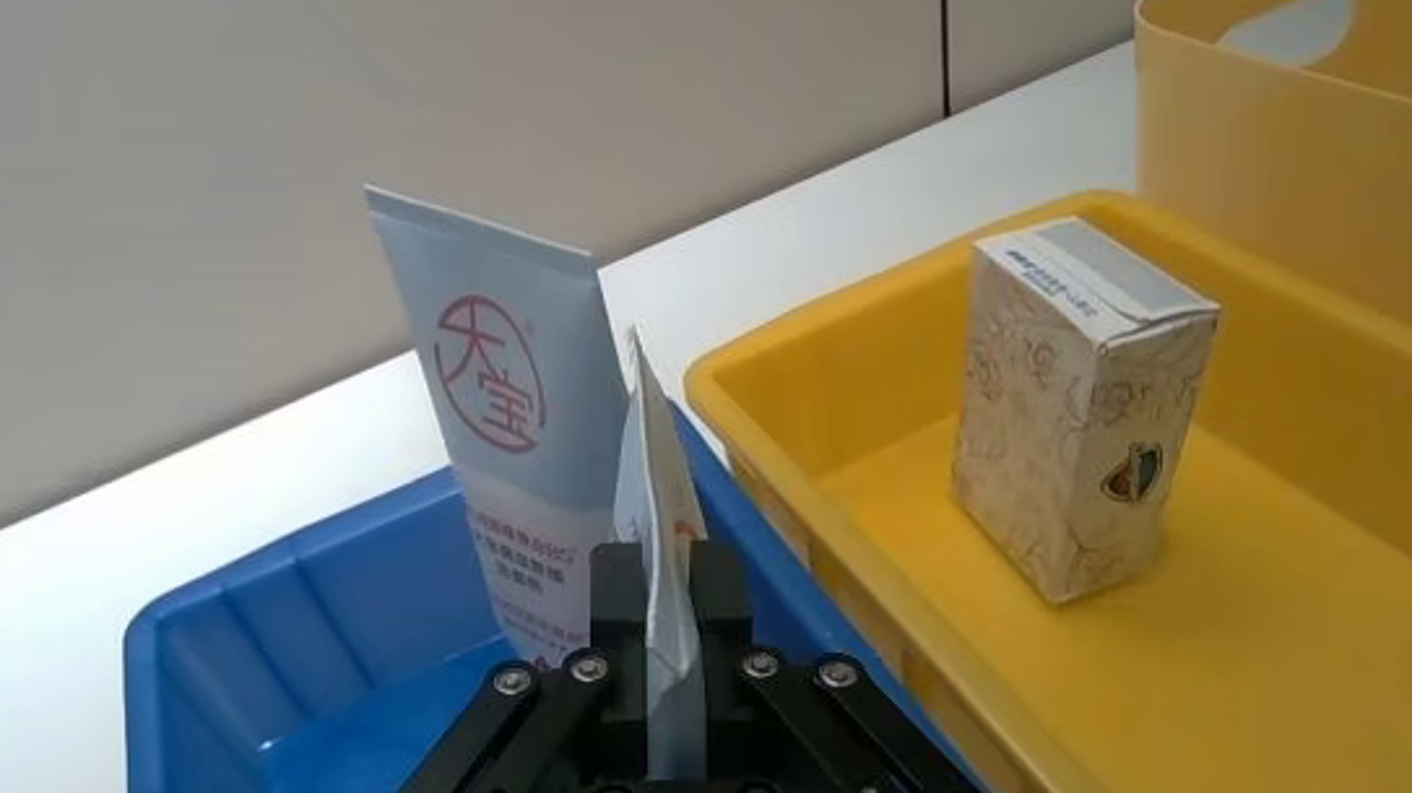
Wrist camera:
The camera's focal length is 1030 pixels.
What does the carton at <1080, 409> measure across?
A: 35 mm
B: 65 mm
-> B
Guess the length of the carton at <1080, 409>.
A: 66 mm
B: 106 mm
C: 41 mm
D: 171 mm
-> B
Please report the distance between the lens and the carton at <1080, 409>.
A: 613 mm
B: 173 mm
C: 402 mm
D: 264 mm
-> D
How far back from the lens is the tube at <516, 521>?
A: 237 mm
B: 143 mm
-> A
